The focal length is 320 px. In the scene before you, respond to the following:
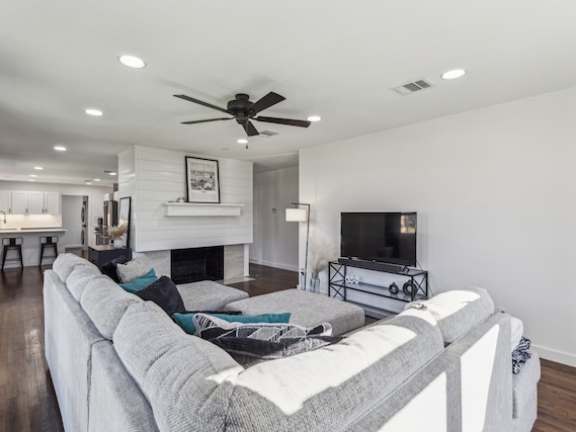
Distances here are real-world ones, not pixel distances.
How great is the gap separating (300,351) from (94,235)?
10.8 metres

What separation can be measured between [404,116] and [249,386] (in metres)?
3.63

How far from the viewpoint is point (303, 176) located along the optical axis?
549cm

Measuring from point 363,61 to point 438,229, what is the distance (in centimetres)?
230

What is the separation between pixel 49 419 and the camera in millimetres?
2119

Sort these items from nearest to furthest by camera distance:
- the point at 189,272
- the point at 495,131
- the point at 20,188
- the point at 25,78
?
1. the point at 25,78
2. the point at 495,131
3. the point at 189,272
4. the point at 20,188

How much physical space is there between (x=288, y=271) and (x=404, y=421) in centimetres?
646

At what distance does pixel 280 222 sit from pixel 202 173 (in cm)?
255

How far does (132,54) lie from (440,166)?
3.34m

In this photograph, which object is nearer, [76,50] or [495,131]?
[76,50]

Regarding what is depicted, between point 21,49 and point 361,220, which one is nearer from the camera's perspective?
point 21,49

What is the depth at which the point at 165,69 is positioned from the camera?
2.46 metres

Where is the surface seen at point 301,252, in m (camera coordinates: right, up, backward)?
(0.23, -0.64, -5.57)

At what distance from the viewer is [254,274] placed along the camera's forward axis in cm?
695

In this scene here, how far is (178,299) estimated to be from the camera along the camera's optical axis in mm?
2287

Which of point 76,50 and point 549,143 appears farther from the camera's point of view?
point 549,143

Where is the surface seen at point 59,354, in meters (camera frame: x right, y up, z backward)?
(-1.50, -0.91, -2.08)

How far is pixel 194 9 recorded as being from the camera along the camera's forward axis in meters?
1.76

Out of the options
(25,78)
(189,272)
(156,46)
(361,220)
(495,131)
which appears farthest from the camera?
(189,272)

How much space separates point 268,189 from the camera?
8.16 meters

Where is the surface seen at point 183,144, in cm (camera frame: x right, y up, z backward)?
(-164, 113, -498)

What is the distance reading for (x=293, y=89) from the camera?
112 inches

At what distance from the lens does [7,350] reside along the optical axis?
3132 mm
